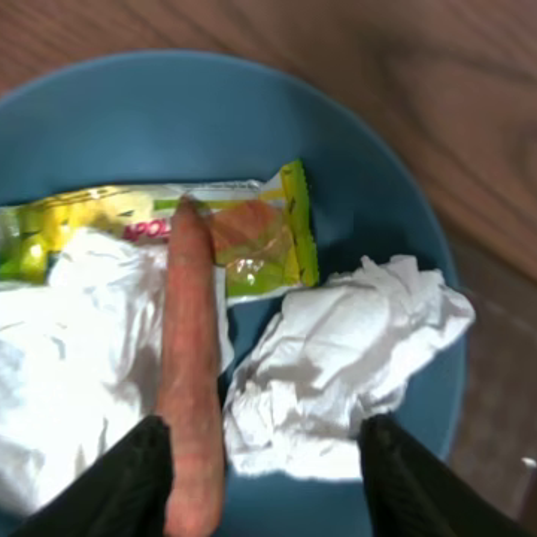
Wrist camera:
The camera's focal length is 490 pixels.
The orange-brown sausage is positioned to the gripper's left.
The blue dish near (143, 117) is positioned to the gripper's left.
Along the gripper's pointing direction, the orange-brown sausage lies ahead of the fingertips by 57 millimeters.
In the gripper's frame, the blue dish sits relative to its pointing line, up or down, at 43 millimeters up.
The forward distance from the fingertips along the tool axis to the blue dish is 121 millimeters.
